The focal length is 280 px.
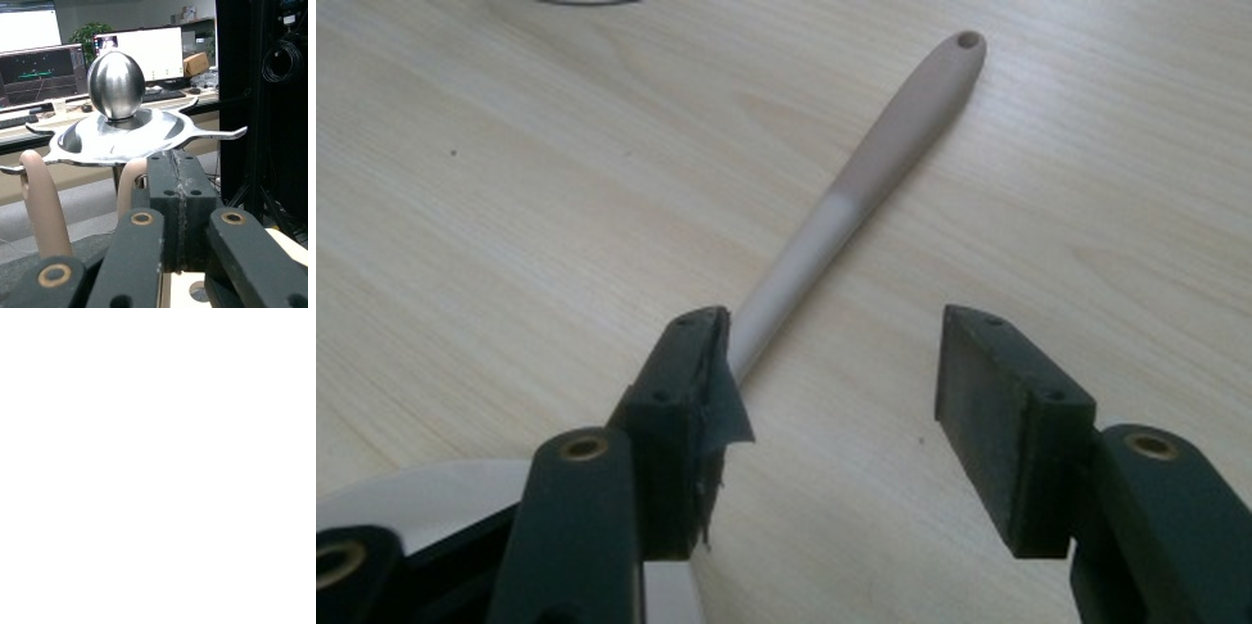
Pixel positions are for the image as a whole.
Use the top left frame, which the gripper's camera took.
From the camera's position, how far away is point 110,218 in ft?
6.477

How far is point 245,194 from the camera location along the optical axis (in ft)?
5.242

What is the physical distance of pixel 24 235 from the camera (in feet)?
6.138

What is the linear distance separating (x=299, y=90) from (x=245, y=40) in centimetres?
33.7

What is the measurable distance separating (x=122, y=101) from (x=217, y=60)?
4.266ft

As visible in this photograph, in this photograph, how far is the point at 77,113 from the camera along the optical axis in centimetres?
164.4

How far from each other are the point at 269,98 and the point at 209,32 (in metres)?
4.541

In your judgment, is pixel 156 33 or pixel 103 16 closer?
pixel 156 33

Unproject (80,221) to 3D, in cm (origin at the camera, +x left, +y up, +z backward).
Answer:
(52.8, -48.1, -197.4)

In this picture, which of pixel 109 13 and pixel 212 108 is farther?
pixel 109 13

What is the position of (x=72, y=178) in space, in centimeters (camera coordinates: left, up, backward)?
(50.1, -15.3, -169.6)

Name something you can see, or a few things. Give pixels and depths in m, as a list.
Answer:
- egg-shaped knob [115,84]: 0.141 m

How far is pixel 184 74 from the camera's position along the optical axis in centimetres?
211.4

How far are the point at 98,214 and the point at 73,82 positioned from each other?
0.957 meters

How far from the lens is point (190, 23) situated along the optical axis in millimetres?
5615

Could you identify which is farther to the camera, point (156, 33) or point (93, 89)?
point (156, 33)

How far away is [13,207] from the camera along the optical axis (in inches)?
88.09

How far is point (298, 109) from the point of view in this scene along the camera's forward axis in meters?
1.289
